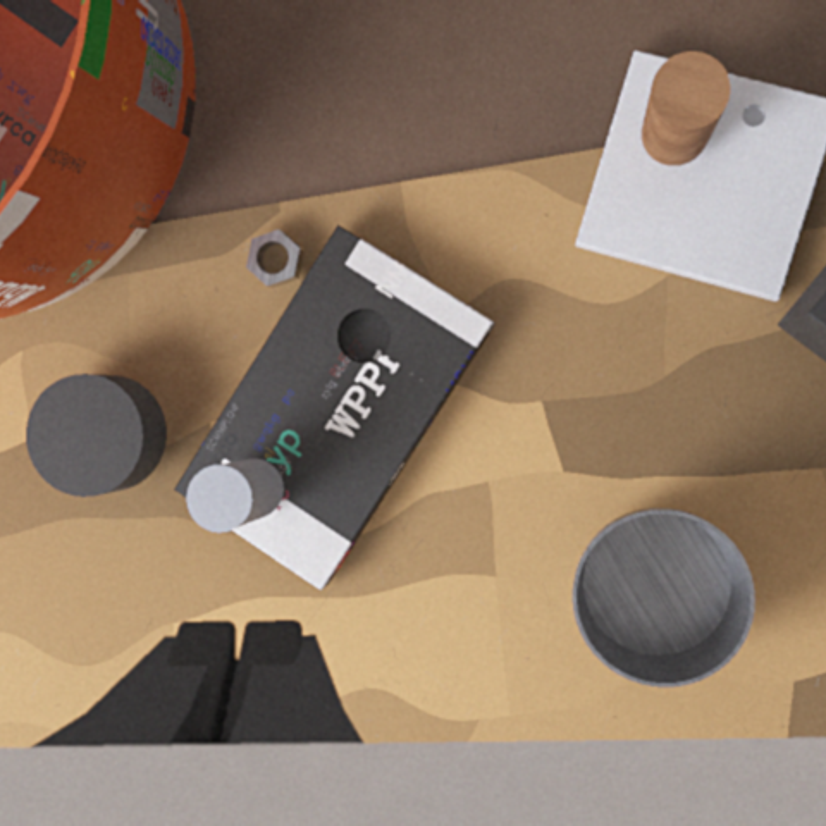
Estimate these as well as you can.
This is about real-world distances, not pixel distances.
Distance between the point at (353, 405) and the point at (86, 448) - 3.4 inches
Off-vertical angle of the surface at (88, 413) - 90°
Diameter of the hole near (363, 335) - 0.7 inches
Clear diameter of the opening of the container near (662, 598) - 1.9 inches
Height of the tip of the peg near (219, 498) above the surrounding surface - 1.6 inches
